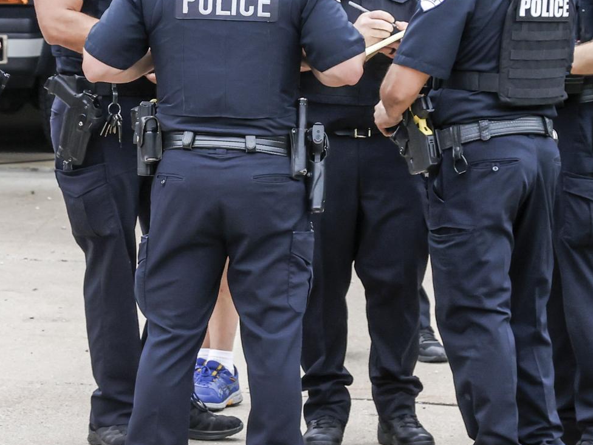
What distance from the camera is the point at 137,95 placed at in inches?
434

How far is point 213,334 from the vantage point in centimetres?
1237

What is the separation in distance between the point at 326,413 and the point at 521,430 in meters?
1.19

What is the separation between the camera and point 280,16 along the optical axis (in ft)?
30.1

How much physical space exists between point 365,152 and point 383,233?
0.30 m

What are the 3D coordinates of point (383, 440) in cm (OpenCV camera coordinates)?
(29, 72, 1141)

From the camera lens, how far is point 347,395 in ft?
37.3

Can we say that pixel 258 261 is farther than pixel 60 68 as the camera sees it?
No

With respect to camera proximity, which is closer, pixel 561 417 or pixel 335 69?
pixel 335 69

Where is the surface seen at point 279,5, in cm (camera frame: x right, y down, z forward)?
(-5, -58, 916)

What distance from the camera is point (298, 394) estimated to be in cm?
940

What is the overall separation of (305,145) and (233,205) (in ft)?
1.11

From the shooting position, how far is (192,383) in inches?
374

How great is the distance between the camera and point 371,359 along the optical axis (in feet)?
37.7

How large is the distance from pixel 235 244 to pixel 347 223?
5.71 feet

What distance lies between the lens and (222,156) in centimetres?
921

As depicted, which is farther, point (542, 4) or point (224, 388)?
point (224, 388)

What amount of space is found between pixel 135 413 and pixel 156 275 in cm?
38

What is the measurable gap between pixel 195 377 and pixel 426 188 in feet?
7.60

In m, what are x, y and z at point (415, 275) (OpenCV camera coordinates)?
(0.39, 0.17, 11.16)

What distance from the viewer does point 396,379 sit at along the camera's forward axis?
11.3 metres
